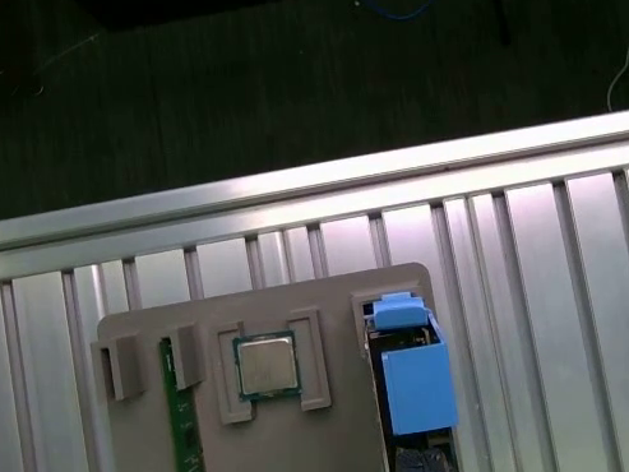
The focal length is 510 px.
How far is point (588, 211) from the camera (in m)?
0.320
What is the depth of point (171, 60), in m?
1.125
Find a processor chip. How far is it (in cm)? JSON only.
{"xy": [264, 356], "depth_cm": 29.2}
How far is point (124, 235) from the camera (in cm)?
31.6
